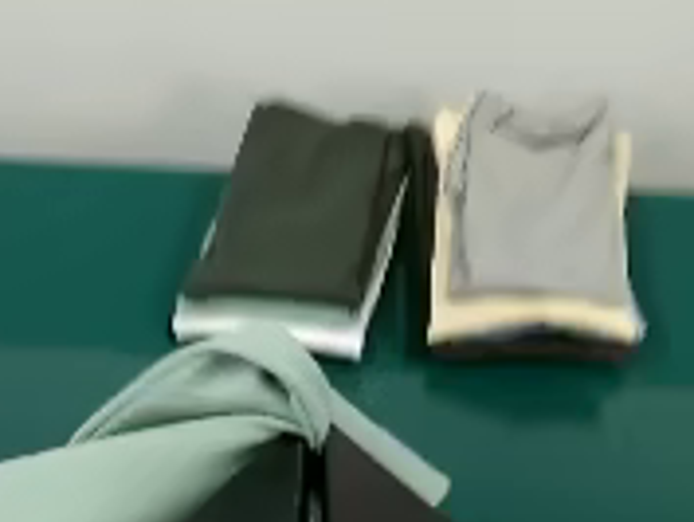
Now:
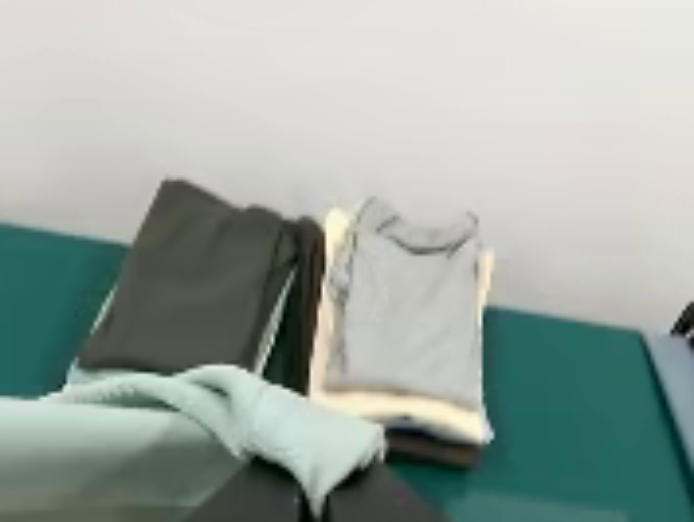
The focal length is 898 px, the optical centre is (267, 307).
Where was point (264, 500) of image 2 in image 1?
on the gripper
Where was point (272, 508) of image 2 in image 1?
on the gripper
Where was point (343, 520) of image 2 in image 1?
on the gripper
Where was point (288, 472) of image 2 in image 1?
on the gripper
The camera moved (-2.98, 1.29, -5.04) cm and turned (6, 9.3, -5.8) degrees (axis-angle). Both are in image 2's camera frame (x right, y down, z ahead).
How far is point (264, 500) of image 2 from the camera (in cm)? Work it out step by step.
Same point in image 1: it moves with the camera, so can't triangulate
Depth by eye ≈ 13.0 cm
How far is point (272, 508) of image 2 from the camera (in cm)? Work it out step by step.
Same point in image 1: it moves with the camera, so can't triangulate
Depth by eye ≈ 12.8 cm
